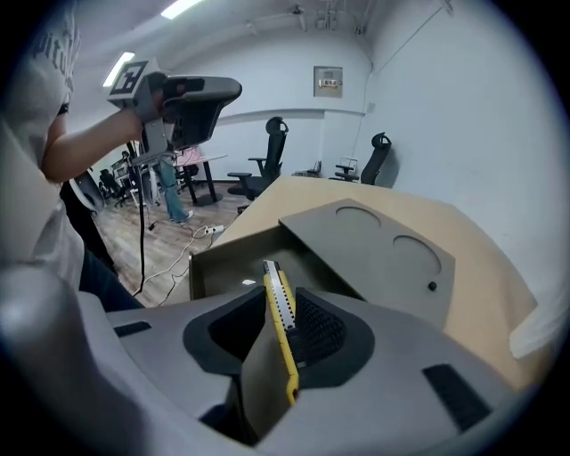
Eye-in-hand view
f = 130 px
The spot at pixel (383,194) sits 45 cm from the camera.
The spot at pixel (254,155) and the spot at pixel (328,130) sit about 153 cm from each other.
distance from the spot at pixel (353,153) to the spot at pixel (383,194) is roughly 216 cm
